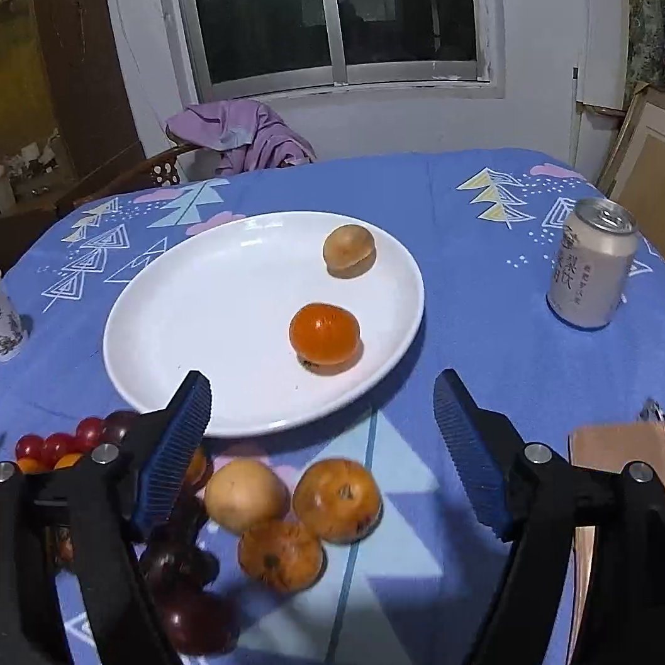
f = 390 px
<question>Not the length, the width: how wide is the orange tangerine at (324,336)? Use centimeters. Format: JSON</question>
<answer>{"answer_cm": 4.5}</answer>
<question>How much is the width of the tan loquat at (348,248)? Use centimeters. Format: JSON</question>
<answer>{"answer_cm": 4.6}</answer>
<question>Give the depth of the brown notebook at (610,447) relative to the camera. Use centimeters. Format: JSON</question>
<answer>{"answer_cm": 17.2}</answer>
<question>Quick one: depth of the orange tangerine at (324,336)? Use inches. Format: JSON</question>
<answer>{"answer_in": 9.3}</answer>
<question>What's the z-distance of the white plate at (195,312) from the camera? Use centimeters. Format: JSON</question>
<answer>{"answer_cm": 33.2}</answer>
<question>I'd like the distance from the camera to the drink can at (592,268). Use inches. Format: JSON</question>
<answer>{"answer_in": 9.0}</answer>
